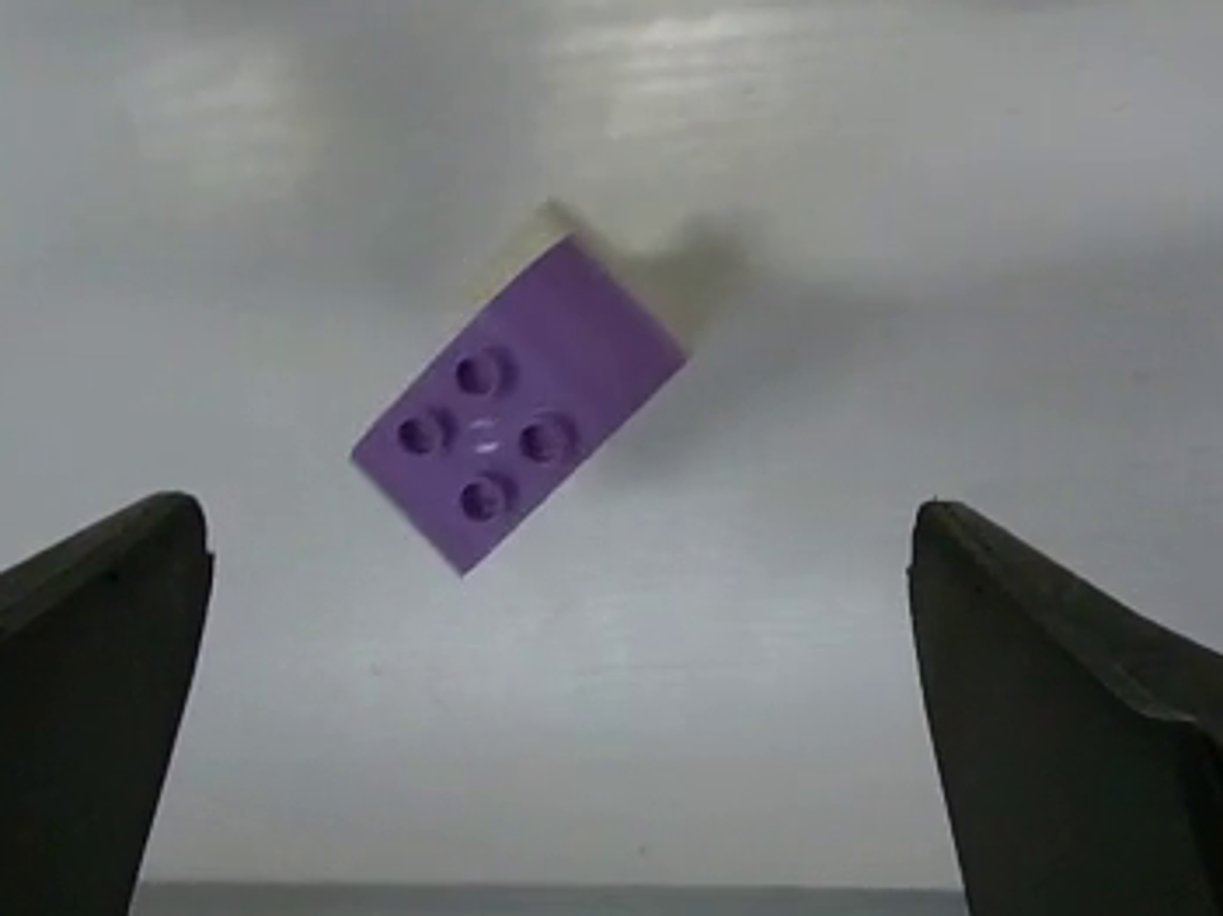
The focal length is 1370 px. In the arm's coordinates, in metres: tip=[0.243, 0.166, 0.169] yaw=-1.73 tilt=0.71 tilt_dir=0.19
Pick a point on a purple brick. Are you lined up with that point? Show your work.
Purple brick: pixel (562, 353)
Spot straight below the gripper: (789, 300)
Error right in the picture ≈ -0.026 m
Error up in the picture ≈ 0.002 m
Picture right, in the arm's axes = (cos(yaw), sin(yaw)) = (cos(-1.73), sin(-1.73)) = (-0.159, -0.987)
Picture up, in the arm's axes = (-sin(yaw), cos(yaw)) = (0.987, -0.159)
Move = error right * picture right + error up * picture up = -0.026 * (-0.159, -0.987) + 0.002 * (0.987, -0.159) = (0.006, 0.025) m
New position = tip + move = (0.243, 0.166) + (0.006, 0.025) = (0.249, 0.191) m
Length of the move = sqrt(0.006^2 + 0.025^2) = 0.026 m
Lined up (within 0.02 m)? 0.026 >= 0.02, so no
